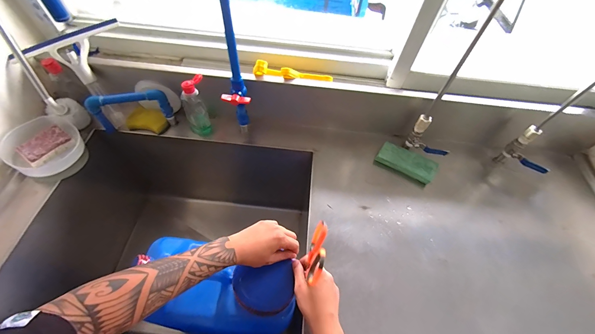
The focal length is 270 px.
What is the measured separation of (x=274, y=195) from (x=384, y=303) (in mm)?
530

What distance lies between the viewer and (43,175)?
1.913 ft

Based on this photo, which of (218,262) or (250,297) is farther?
(250,297)

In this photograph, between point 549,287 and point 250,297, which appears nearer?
point 250,297

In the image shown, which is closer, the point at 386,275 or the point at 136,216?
the point at 386,275

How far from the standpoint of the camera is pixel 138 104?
2.377ft

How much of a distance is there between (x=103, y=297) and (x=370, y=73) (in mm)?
735

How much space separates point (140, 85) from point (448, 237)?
2.749 feet

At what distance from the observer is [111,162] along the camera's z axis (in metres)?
0.789

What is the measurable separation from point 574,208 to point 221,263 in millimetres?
870

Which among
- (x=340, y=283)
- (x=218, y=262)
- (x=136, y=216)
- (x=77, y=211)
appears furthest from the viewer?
(x=136, y=216)

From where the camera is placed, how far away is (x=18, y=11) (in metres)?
0.640

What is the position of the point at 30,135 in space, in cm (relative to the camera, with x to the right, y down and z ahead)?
(-61.6, -7.3, 61.5)

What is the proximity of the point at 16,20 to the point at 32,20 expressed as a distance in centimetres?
3.6

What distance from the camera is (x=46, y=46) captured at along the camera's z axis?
608 millimetres

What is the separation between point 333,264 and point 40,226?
64.2cm

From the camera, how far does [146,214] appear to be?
92.9 cm

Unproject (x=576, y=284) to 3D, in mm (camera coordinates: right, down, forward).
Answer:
(622, 263, 594)

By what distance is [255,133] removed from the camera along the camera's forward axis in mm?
773

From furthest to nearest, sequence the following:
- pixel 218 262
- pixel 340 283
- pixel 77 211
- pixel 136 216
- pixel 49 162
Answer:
pixel 136 216
pixel 77 211
pixel 49 162
pixel 340 283
pixel 218 262

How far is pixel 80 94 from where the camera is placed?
0.700 m

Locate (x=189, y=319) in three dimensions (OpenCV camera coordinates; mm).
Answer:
(-209, 296, 514)

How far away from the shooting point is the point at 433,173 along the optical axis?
668mm
